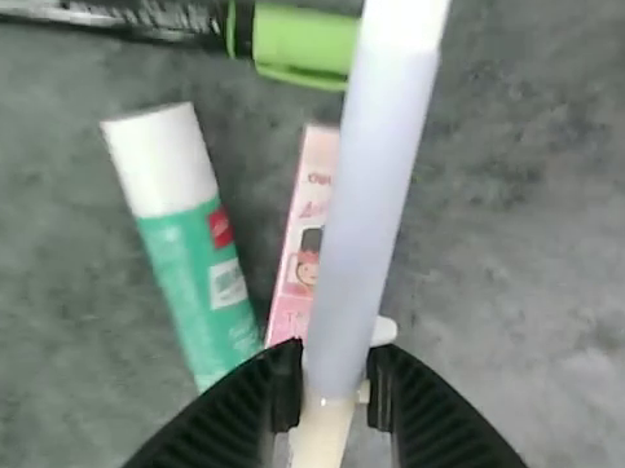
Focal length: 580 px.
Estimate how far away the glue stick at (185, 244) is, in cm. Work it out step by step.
Physical span ~ 1.9 cm
Edge pixels: (149, 257), (230, 230)
Span in the image = sqrt((230 - 149)**2 + (257 - 230)**2) = 85 px
Depth = focal length * physical span / span in the image = 580 * 1.9 / 85 = 13.0 cm
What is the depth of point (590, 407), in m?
0.187
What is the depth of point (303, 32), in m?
0.129
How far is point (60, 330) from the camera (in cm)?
15.9
